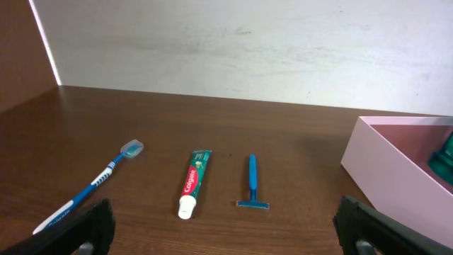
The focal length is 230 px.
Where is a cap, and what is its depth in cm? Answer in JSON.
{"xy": [187, 202], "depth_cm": 28.6}
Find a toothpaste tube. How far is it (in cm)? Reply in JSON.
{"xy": [200, 155], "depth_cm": 38.0}
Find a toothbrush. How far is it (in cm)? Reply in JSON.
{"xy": [132, 148], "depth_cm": 39.1}
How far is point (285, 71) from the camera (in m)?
0.58
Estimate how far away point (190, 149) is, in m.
0.42
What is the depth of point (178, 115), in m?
0.53
